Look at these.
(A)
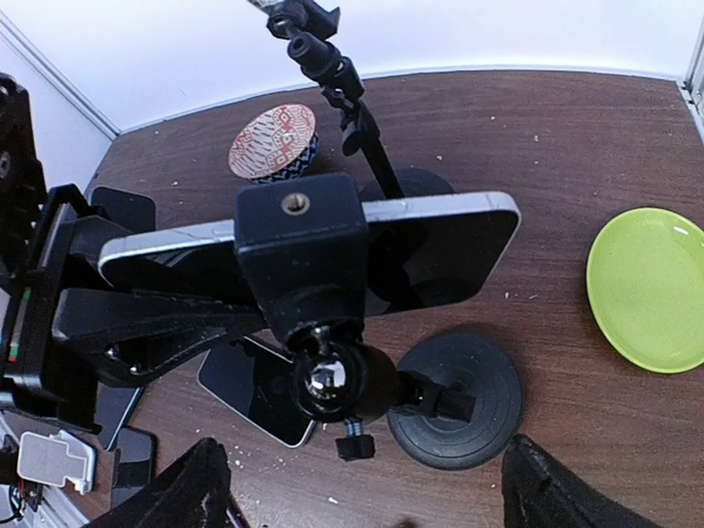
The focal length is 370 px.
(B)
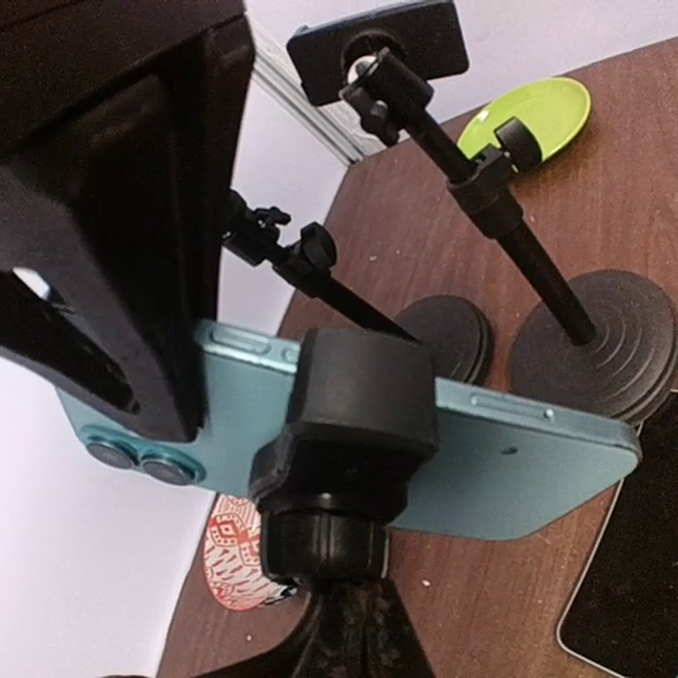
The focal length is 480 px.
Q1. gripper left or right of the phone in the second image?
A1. Left.

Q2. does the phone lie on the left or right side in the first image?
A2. Left.

